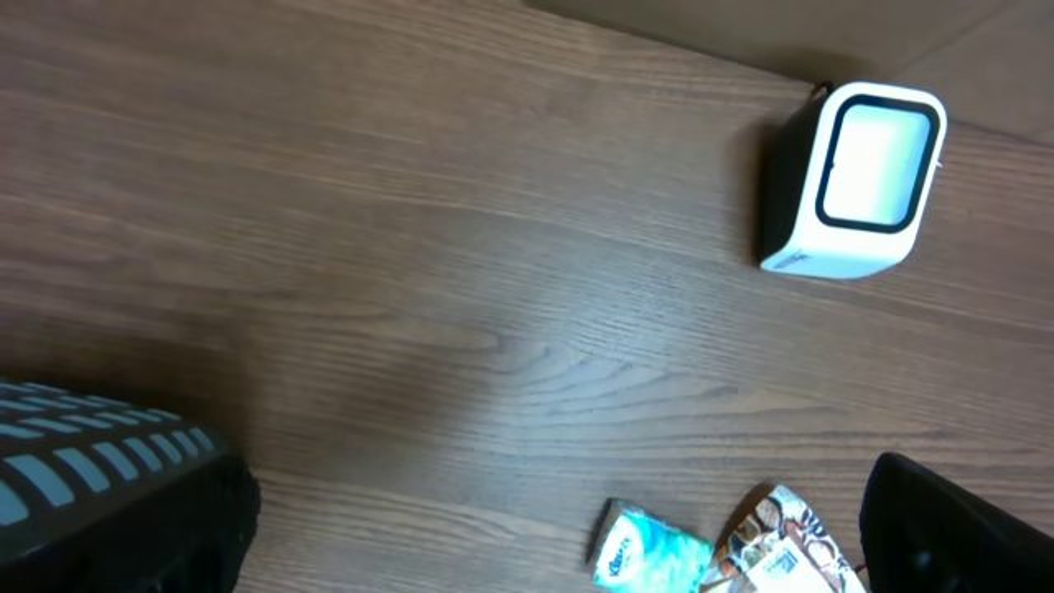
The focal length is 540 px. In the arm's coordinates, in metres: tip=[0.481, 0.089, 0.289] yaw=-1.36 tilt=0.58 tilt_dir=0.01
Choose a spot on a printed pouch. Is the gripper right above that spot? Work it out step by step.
Printed pouch: pixel (791, 544)
Spot straight below the gripper: (474, 388)
Gap right in the image ≈ 0.223 m
Gap up in the image ≈ -0.105 m
Image right, in the arm's axes = (cos(yaw), sin(yaw)) = (cos(-1.36), sin(-1.36)) = (0.209, -0.978)
Image up, in the arm's axes = (-sin(yaw), cos(yaw)) = (0.978, 0.209)
Move = gap right * image right + gap up * image up = 0.223 * (0.209, -0.978) + (-0.105) * (0.978, 0.209) = (-0.056, -0.240) m
Goal = tip + move = (0.481, 0.089) + (-0.056, -0.240) = (0.425, -0.151) m
Length of the move = sqrt((-0.056)^2 + (-0.240)^2) = 0.246 m
Lined up (within 0.02 m)? 0.246 >= 0.02, so no
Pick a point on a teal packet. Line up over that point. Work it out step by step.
Teal packet: pixel (648, 549)
Spot straight below the gripper: (474, 388)
Gap right in the image ≈ 0.119 m
Gap up in the image ≈ -0.105 m
Image right, in the arm's axes = (cos(yaw), sin(yaw)) = (cos(-1.36), sin(-1.36)) = (0.209, -0.978)
Image up, in the arm's axes = (-sin(yaw), cos(yaw)) = (0.978, 0.209)
Move = gap right * image right + gap up * image up = 0.119 * (0.209, -0.978) + (-0.105) * (0.978, 0.209) = (-0.078, -0.138) m
Goal = tip + move = (0.481, 0.089) + (-0.078, -0.138) = (0.403, -0.049) m
Length of the move = sqrt((-0.078)^2 + (-0.138)^2) = 0.159 m
Already lined up (within 0.02 m)? 0.159 >= 0.02, so no
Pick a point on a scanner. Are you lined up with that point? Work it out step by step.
Scanner: pixel (857, 182)
Spot straight below the gripper: (474, 388)
Gap right in the image ≈ 0.246 m
Gap up in the image ≈ 0.141 m
Image right, in the arm's axes = (cos(yaw), sin(yaw)) = (cos(-1.36), sin(-1.36)) = (0.209, -0.978)
Image up, in the arm's axes = (-sin(yaw), cos(yaw)) = (0.978, 0.209)
Move = gap right * image right + gap up * image up = 0.246 * (0.209, -0.978) + 0.141 * (0.978, 0.209) = (0.189, -0.211) m
Goal = tip + move = (0.481, 0.089) + (0.189, -0.211) = (0.670, -0.122) m
Length of the move = sqrt(0.189^2 + (-0.211)^2) = 0.283 m
Lined up (within 0.02 m)? 0.283 >= 0.02, so no
